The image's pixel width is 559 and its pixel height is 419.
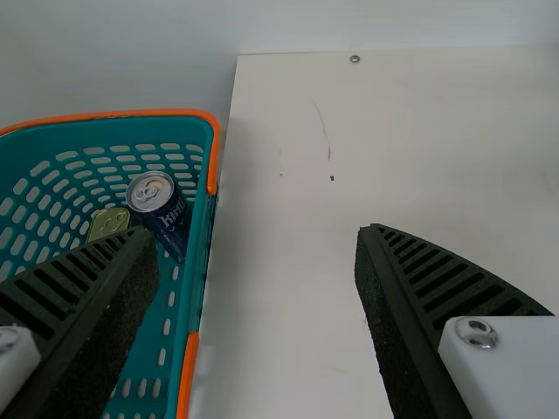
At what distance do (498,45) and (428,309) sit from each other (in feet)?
1.781

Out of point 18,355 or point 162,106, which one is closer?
point 18,355

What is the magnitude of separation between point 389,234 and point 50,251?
0.467 metres

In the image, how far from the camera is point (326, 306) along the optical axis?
12.41 inches

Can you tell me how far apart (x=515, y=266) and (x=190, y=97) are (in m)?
0.513

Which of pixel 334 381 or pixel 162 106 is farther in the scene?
pixel 162 106

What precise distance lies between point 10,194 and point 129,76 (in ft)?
0.840

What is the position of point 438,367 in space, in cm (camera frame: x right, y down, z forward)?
(3.1, 3.2, 6.7)

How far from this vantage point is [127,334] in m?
0.094

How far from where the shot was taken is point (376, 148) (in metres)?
0.402

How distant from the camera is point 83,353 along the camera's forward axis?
6.9 centimetres

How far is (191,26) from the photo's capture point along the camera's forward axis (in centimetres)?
47.0

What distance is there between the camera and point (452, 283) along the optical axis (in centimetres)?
8.5

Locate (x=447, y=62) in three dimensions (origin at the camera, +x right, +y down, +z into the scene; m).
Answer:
(0.233, -0.197, 0.468)

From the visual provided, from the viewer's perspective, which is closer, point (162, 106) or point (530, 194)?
point (530, 194)

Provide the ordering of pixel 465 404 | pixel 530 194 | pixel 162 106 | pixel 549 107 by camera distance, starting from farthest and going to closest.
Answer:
pixel 162 106, pixel 549 107, pixel 530 194, pixel 465 404

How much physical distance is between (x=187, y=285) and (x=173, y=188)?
0.148 metres

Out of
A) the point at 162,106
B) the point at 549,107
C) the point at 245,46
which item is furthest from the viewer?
the point at 162,106

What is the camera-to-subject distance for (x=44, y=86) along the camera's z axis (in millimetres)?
542

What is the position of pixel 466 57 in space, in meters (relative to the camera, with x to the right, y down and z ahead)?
(0.261, -0.205, 0.470)

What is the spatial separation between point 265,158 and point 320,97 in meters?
0.121

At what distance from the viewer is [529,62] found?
45.7 centimetres

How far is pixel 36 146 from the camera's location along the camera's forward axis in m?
0.409
